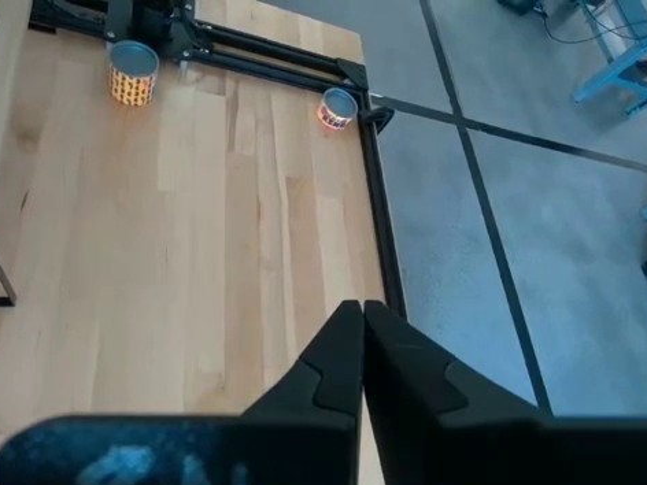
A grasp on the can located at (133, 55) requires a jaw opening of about 0.060 metres.
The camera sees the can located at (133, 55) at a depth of 0.602 metres.
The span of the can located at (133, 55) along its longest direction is 0.084 metres.
